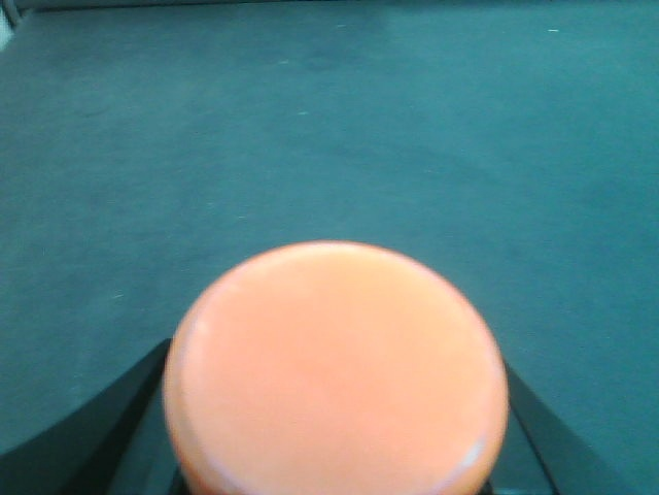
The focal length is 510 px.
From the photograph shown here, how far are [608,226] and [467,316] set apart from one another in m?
0.472

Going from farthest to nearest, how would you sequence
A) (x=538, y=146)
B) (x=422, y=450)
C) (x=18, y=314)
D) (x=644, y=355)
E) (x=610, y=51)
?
(x=610, y=51) → (x=538, y=146) → (x=18, y=314) → (x=644, y=355) → (x=422, y=450)

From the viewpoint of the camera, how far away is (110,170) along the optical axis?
564mm

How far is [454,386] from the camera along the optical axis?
8.2cm

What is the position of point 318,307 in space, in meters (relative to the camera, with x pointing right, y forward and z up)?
(-0.001, 0.091, -0.015)

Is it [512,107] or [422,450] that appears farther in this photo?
[512,107]

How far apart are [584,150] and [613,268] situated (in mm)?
165

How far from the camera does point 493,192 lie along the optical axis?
1.736ft

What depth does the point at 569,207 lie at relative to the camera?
1.679 feet

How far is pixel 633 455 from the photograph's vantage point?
0.356 m

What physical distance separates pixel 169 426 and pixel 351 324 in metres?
0.033

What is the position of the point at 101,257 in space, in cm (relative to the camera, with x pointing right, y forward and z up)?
(-20.8, 48.4, -2.9)

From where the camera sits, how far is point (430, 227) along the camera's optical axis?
49.9 centimetres

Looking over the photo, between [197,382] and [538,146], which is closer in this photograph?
[197,382]

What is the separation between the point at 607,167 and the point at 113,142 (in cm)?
54.9

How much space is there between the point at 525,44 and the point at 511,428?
73.2 centimetres

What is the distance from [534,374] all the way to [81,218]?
443 millimetres

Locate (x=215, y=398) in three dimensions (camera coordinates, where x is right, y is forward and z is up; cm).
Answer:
(-1.6, 7.8, -2.6)

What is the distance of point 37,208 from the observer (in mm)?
531

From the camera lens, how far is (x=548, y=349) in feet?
1.349

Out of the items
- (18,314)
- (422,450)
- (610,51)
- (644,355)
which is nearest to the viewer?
(422,450)

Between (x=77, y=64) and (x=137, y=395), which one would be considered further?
(x=77, y=64)

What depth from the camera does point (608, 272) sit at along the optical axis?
458 mm
